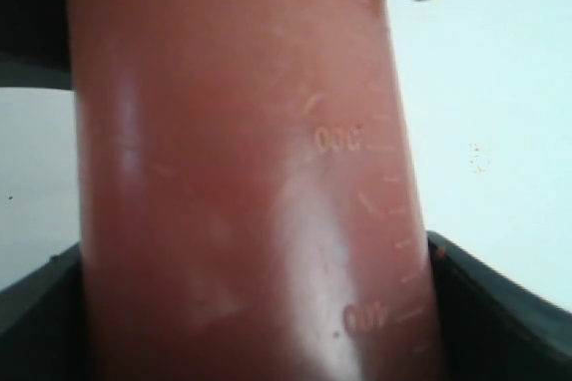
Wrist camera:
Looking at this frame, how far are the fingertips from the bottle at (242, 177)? Approx. 0.053 metres
